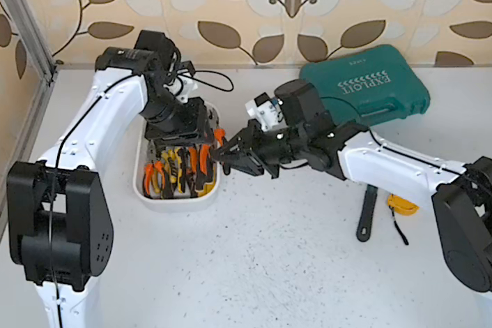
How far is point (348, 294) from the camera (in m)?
0.89
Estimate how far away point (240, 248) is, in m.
0.95
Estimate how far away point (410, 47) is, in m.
1.23
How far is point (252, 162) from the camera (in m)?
0.84
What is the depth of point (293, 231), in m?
0.96
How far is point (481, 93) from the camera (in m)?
1.18
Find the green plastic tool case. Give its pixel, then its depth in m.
(374, 84), 1.132 m
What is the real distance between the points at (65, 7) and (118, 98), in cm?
60.5
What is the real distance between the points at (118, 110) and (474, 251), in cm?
43.3
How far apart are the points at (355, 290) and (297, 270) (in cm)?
10.4
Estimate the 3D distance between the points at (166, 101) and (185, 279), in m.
0.33
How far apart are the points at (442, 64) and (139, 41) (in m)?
0.79
